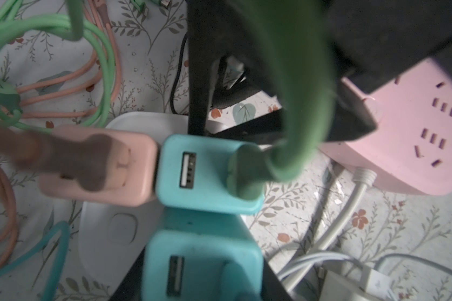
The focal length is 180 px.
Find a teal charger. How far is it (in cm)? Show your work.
Location: (203, 252)
Edges: (144, 254), (263, 263)
Apparent span = √((263 − 144)² + (263 − 254)²) = 119 px
Physical span ≈ 3.9 cm
Distance = focal length × physical span ÷ apparent span = 180 × 3.9 ÷ 119 = 5.9 cm
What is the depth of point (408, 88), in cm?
12.9
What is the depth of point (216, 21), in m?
0.049
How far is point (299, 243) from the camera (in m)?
0.137
